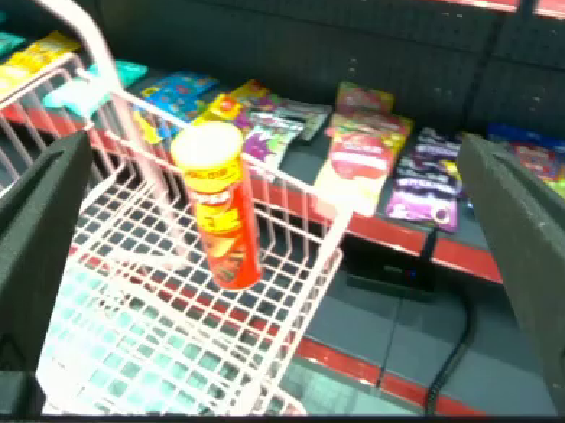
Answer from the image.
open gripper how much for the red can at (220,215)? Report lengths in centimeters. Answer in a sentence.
To fit around the red can at (220,215), the fingers should spread 6.2 cm.
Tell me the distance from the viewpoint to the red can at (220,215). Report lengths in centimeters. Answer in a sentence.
The red can at (220,215) lies at roughly 46.7 cm from the camera.
